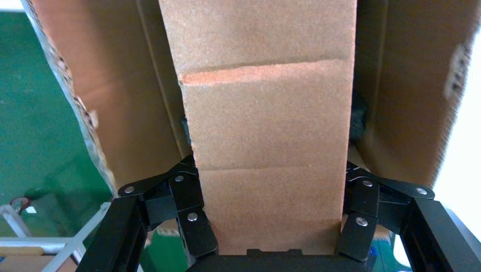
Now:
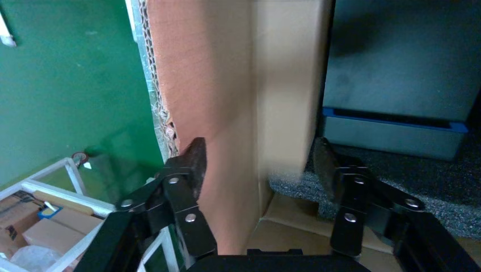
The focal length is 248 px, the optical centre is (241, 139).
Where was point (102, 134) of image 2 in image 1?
[43, 172]
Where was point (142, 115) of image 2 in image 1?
[83, 143]
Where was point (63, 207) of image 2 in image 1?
[5, 255]
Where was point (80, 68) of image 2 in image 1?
[7, 108]
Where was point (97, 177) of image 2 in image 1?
[44, 218]
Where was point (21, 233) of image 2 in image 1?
out of view
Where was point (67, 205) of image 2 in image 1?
[10, 252]
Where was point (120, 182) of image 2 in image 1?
[72, 219]
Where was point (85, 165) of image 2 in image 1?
[28, 210]
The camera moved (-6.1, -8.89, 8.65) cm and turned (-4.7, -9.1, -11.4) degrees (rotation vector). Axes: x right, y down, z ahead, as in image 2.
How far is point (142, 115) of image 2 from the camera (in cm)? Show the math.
Match in image 1: (83, 143)
Lens distortion: small
Corrected for the turn = (83, 143) rotated by (4.7, 9.1, 11.4) degrees = (137, 98)
Shift in y = 98 − 115 = -17 px
Pixels from centre = 98 − 139 = -41 px
Depth = (focal length × move down − pixels from centre × move ahead) ÷ shift = (248 × (-8.89) − (-41) × 8.65) ÷ (-17) = (-2204.72 − (-354.65)) ÷ (-17) = -1850.07 ÷ (-17) = 108.8 cm
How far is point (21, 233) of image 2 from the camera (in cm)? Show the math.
Match in image 1: out of view, so can't triangulate
Depth ≈ 95.9 cm
